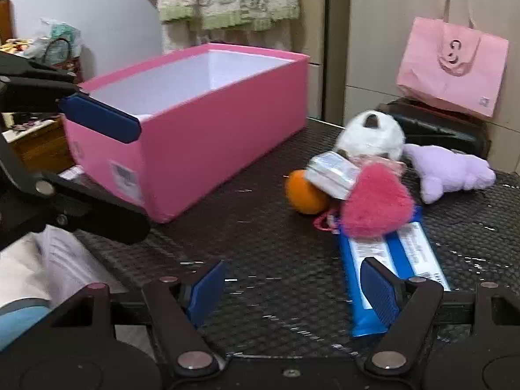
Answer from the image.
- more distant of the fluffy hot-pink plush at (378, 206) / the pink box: pink box
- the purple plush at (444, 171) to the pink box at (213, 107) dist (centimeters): 25.5
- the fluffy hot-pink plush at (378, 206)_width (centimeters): 5.2
